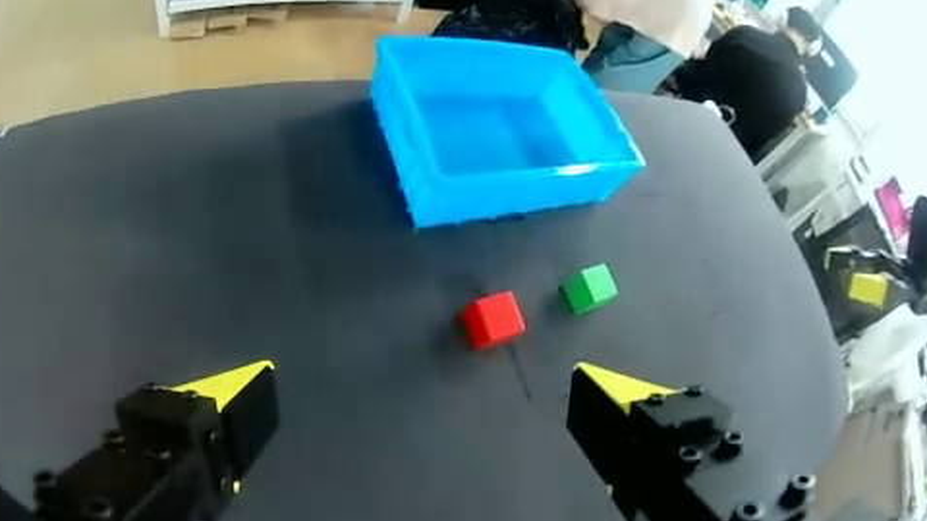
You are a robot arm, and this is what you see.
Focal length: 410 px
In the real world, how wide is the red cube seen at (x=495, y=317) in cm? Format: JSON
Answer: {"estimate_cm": 4.1}
